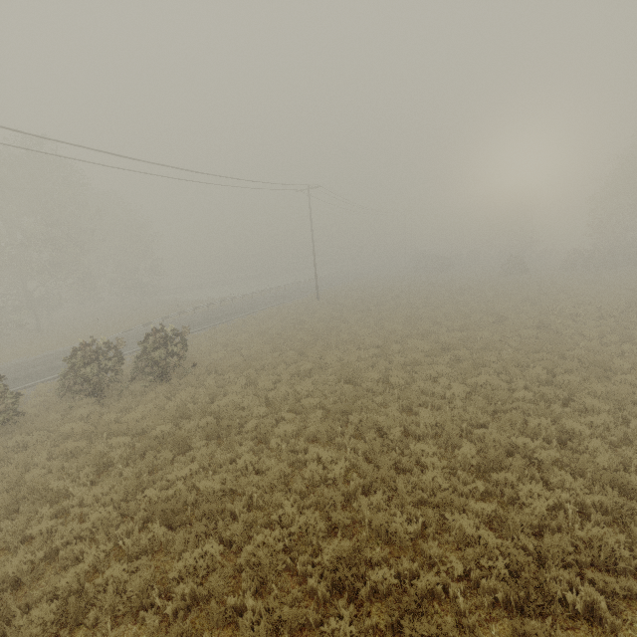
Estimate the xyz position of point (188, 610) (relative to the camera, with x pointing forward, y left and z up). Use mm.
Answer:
(5336, 2176, -4894)

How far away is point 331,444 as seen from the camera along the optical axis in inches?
377

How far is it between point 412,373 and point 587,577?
360 inches

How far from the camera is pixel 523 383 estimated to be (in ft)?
36.9

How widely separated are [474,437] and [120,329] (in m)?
31.9

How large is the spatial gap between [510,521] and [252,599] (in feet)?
15.4

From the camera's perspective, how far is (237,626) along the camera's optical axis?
16.5ft

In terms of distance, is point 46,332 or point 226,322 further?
point 46,332

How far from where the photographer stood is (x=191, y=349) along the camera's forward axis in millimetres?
20219

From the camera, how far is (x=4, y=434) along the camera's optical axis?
12.0 metres

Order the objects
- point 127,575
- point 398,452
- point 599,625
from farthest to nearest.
point 398,452, point 127,575, point 599,625

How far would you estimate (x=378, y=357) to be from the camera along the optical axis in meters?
16.5

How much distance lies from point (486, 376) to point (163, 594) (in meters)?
11.2

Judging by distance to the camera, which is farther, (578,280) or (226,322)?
(578,280)

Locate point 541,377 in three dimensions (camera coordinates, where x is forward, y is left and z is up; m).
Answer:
(11.69, -8.20, -2.17)

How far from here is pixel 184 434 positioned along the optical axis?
9.82 metres

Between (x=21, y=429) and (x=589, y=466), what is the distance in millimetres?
17365

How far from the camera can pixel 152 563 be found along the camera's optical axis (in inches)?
235

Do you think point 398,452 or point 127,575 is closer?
point 127,575

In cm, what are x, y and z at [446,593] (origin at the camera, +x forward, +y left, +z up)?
(524, -211, -453)

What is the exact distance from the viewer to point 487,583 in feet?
16.6

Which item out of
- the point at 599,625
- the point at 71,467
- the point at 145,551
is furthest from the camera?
the point at 71,467
